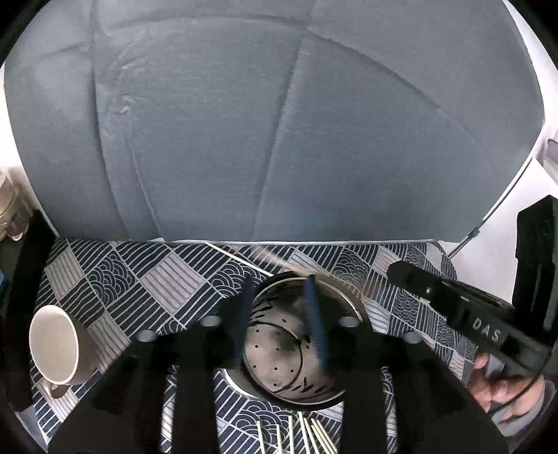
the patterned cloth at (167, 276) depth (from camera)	287 millimeters.
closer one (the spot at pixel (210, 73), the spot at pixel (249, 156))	The spot at pixel (210, 73).
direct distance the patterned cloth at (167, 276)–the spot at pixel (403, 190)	404 millimeters.
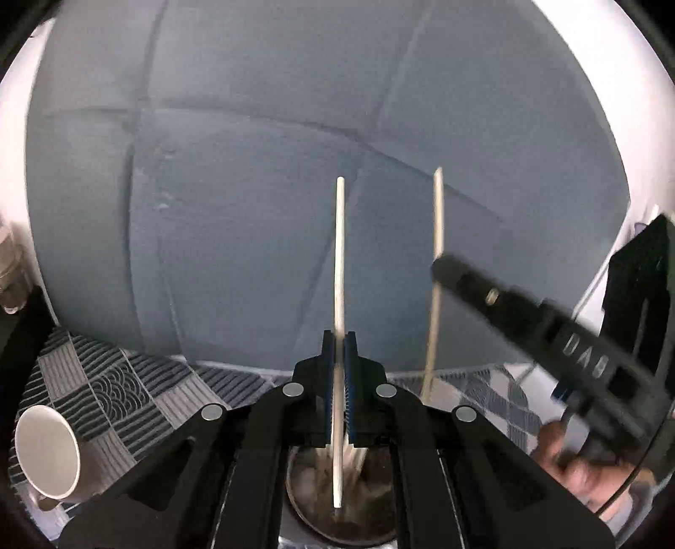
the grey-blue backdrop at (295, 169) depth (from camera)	196 millimeters.
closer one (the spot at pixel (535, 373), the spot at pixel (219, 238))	The spot at pixel (219, 238).
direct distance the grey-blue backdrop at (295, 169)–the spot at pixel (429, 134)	123 millimeters.
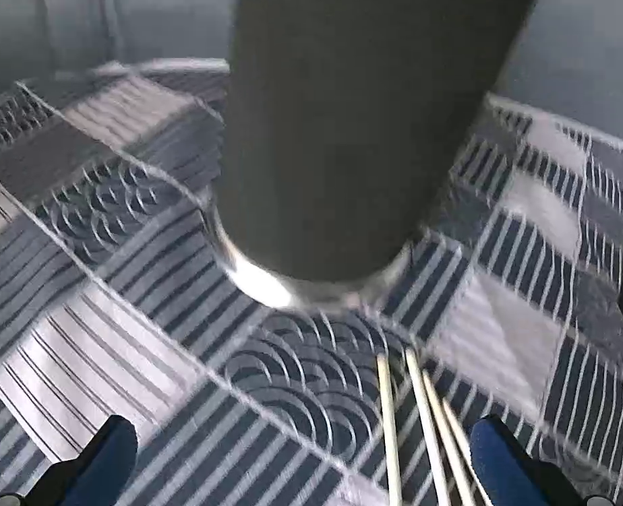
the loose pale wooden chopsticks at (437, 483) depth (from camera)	153 millimeters.
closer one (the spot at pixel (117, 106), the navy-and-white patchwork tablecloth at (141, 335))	The navy-and-white patchwork tablecloth at (141, 335).
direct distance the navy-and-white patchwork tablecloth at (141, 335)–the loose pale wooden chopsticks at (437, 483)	148 millimeters.
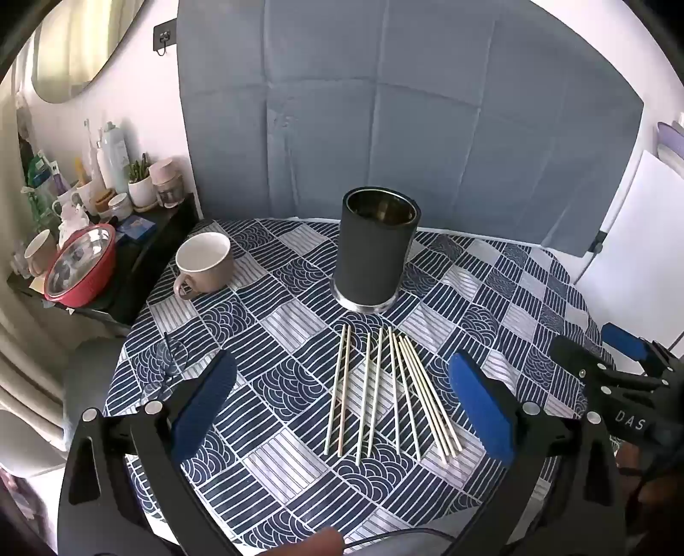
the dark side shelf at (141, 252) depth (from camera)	382 millimeters.
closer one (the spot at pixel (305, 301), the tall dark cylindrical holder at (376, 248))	The tall dark cylindrical holder at (376, 248).
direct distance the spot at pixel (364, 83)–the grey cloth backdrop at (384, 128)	97 millimeters.
